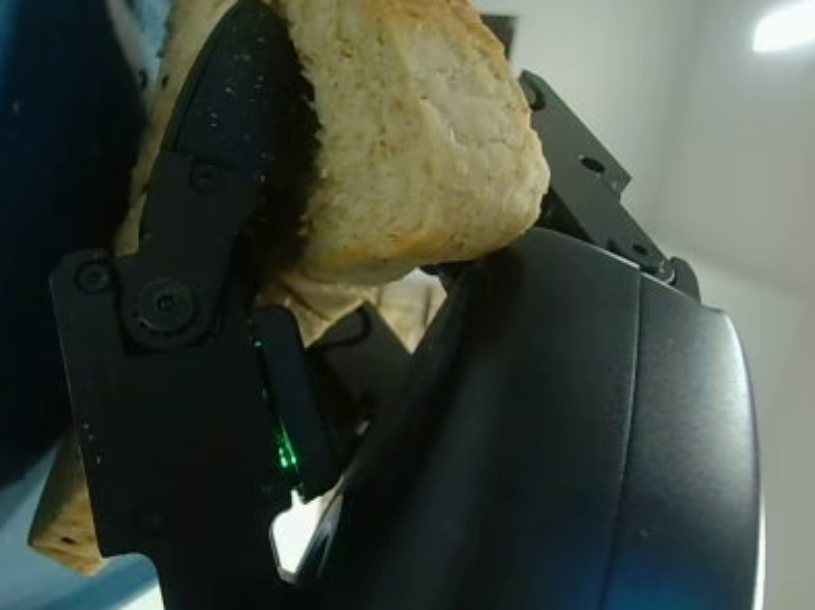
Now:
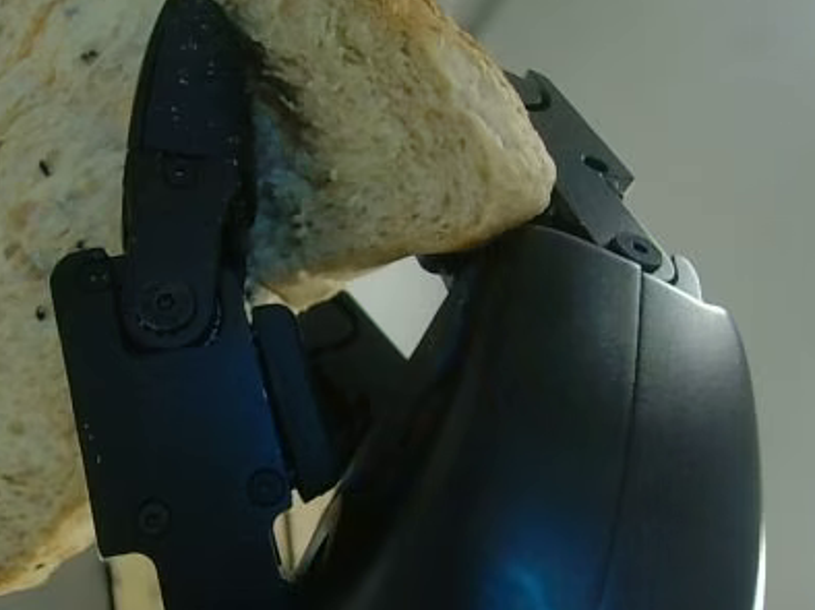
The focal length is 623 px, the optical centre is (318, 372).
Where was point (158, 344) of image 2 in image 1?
moved
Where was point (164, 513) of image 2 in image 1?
on the gripper
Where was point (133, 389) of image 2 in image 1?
moved
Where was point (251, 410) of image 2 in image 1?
moved
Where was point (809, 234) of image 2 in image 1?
out of view
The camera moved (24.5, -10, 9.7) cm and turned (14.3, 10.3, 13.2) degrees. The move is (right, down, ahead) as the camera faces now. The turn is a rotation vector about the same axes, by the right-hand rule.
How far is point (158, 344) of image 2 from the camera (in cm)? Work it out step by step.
In image 1: it moved, so can't triangulate
Depth by eye ≈ 7.8 cm
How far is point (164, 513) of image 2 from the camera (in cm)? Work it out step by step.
In image 1: it moves with the camera, so can't triangulate
Depth by eye ≈ 7.6 cm
